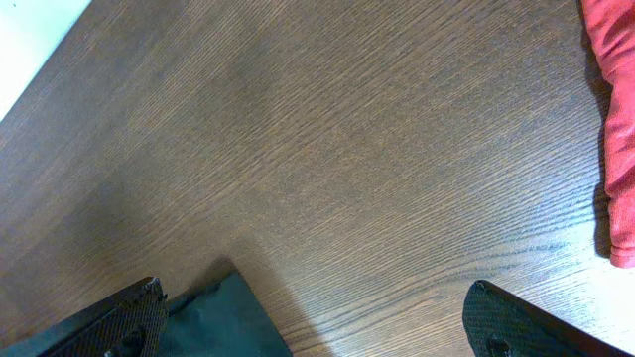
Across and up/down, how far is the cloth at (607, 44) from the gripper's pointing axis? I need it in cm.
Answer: 18.2 cm to the right; 6.4 cm up.
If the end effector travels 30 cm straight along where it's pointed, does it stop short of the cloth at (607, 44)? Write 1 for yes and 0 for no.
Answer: 0
